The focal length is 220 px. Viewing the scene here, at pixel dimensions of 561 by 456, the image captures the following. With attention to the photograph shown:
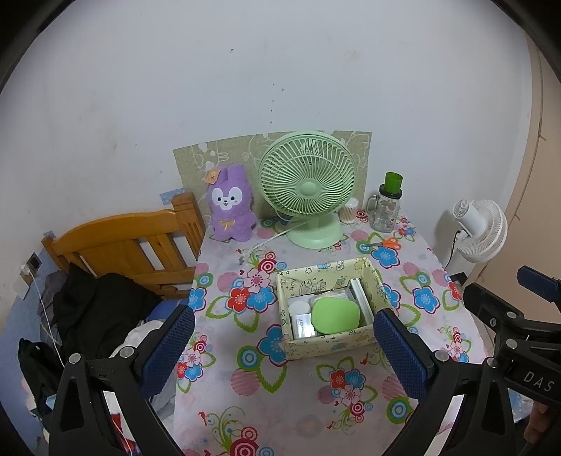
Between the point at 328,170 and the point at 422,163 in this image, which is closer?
the point at 328,170

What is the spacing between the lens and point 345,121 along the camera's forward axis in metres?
0.544

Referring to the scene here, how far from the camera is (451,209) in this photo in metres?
0.801

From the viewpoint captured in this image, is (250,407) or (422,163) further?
(422,163)

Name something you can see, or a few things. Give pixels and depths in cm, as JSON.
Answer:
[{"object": "floral cloth", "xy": [245, 382], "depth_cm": 35.4}, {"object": "patterned box", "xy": [328, 346], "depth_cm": 34.3}, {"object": "green oval case", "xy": [336, 316], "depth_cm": 38.5}]

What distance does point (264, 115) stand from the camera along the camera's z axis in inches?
20.42

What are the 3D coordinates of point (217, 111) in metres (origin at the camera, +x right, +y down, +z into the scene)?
(-0.178, -0.368, 0.491)

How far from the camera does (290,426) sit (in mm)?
285

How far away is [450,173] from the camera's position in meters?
0.671

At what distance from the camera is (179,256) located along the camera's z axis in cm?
79.0

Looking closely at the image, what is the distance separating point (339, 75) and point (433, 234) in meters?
0.860

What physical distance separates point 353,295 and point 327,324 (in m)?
0.103

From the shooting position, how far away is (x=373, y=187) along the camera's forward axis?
0.704 metres

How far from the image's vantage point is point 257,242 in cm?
65.4

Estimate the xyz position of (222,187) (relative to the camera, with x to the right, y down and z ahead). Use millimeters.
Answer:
(-172, -166, 588)

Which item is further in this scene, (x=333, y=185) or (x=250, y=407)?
(x=333, y=185)

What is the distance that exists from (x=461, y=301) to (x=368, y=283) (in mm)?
316

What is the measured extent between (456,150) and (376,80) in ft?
1.521
